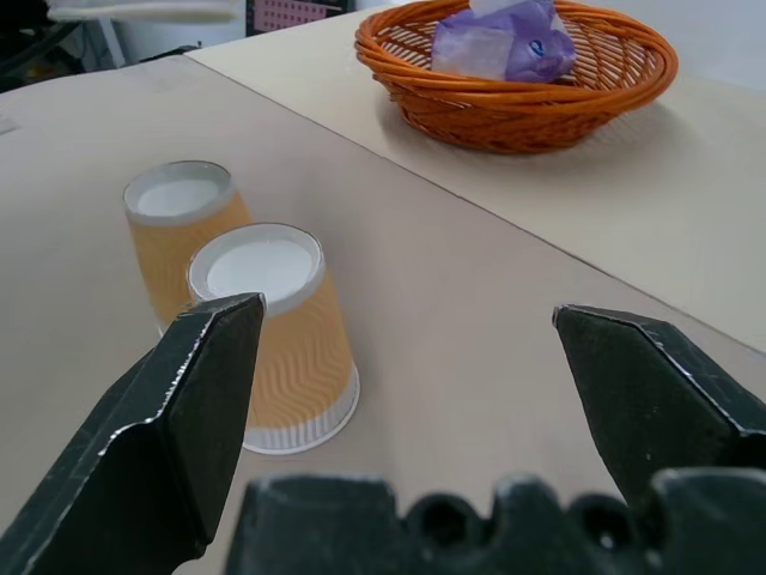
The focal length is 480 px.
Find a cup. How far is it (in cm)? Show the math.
Position in the image: (304, 395)
Endpoints: (242, 228), (314, 445)
Apparent size = sqrt((314 - 242)^2 + (445 - 228)^2) = 229 px
Actual size: about 10.2 cm
Depth = focal length * actual size / apparent size = 480 * 10.2 / 229 = 21.4 cm
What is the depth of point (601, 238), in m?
0.330
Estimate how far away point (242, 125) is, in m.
0.485
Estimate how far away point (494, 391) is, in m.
0.237
